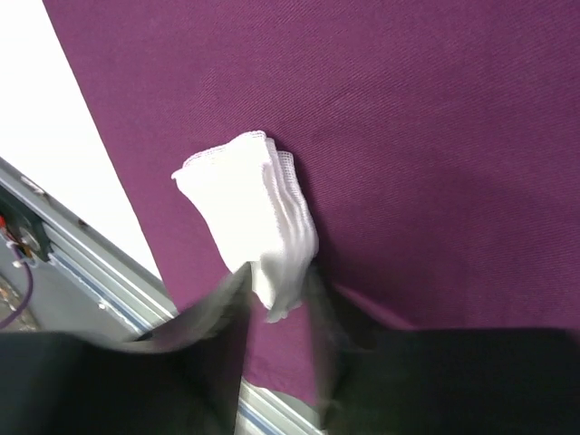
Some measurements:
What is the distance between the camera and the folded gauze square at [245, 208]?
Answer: 13.6 centimeters
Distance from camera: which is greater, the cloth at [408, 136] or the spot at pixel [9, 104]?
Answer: The spot at pixel [9, 104]
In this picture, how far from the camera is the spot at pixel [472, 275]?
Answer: 10.8 centimeters
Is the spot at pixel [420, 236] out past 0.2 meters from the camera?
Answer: Nope
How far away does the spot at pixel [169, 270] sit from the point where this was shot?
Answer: 22.5 centimeters
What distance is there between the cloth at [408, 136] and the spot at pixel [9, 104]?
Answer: 27.7 centimeters
